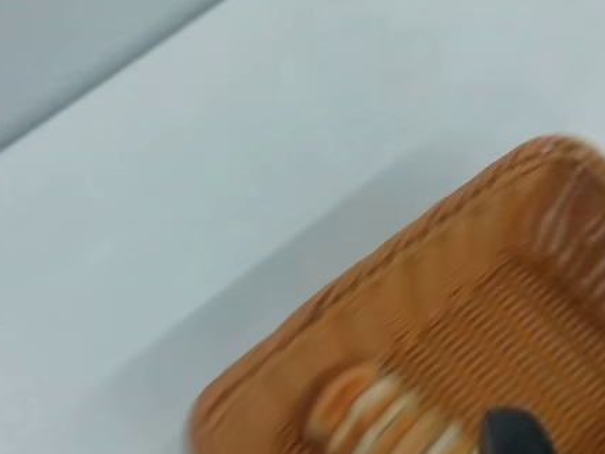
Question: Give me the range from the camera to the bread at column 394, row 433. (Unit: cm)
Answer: ~46.2 centimeters

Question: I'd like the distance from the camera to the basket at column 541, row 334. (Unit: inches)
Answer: ~20.9 inches

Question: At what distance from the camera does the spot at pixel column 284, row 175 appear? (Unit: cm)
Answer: ~57.8 centimeters

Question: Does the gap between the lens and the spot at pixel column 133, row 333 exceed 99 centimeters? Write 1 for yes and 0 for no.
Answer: 0

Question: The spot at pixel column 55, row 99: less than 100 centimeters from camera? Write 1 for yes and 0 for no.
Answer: 1

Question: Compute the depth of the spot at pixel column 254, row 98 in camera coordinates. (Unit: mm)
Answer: ~602 millimeters

